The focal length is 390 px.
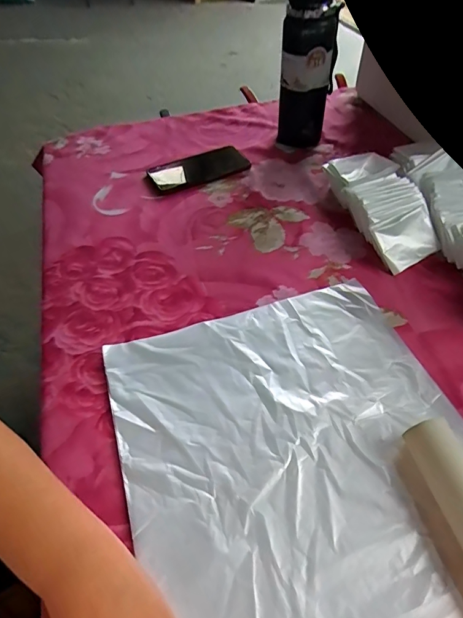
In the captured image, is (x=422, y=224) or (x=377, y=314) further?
(x=422, y=224)

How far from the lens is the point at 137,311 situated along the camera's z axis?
463 mm

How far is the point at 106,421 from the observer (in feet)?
1.24

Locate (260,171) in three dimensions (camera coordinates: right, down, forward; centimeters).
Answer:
(4.7, -22.1, 62.6)

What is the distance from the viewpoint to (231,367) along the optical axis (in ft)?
1.33

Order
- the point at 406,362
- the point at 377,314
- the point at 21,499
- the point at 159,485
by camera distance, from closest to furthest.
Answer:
the point at 21,499 → the point at 159,485 → the point at 406,362 → the point at 377,314

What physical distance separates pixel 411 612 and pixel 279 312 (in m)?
0.28

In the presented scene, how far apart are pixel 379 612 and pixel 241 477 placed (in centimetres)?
13.4

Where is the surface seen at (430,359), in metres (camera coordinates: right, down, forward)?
(0.208, 0.053, 0.410)

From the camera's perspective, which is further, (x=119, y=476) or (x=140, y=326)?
(x=140, y=326)

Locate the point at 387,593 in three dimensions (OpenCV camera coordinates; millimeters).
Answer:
(112, 205, 282)

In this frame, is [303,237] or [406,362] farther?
[303,237]

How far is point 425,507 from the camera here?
319mm

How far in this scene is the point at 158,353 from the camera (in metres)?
0.42

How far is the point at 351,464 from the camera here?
0.34 m

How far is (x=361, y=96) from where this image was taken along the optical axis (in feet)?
2.58

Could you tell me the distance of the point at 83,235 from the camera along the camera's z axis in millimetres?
546

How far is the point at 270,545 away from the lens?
11.91 inches

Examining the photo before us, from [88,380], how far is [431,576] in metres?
0.34

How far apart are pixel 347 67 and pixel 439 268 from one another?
69.1 cm

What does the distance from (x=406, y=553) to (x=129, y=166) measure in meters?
0.62

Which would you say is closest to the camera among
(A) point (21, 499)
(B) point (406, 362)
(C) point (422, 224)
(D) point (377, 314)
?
(A) point (21, 499)

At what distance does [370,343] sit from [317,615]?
247 millimetres
